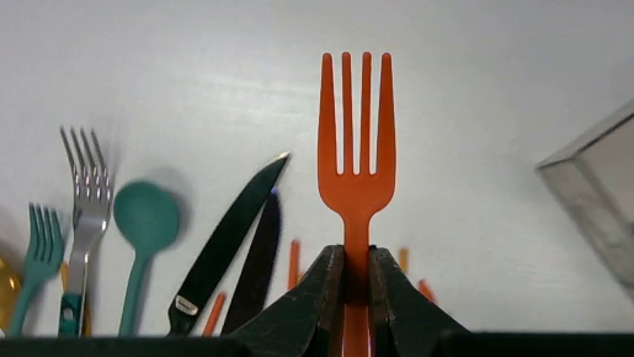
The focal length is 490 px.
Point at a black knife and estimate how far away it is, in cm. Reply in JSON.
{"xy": [229, 234], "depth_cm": 28.6}
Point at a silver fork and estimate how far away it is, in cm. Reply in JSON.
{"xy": [92, 192], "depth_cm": 29.6}
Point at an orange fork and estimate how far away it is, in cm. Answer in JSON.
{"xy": [352, 195], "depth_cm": 14.3}
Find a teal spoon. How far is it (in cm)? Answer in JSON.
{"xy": [144, 209], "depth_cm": 27.9}
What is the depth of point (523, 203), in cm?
27.4
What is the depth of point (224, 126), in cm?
29.1
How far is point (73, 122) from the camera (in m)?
0.300
